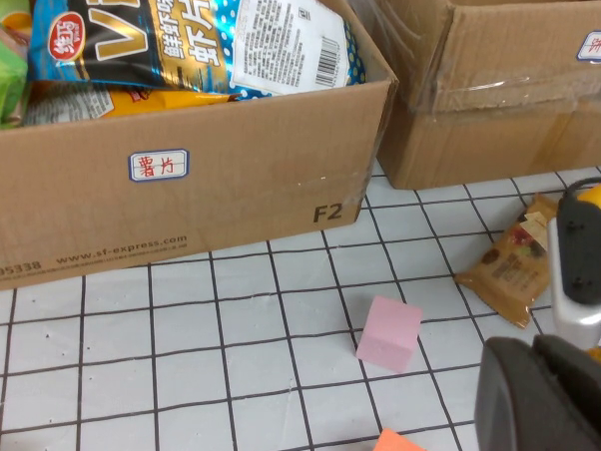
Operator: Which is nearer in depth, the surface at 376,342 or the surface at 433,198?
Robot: surface at 376,342
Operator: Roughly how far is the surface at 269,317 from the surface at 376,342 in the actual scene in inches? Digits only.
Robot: 3.3
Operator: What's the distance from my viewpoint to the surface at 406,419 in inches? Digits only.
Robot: 15.7
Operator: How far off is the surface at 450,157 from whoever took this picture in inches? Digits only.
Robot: 20.3
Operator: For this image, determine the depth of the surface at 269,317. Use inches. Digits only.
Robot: 17.4
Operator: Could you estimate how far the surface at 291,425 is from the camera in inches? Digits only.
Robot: 15.3
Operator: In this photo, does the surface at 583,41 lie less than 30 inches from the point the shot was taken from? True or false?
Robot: True
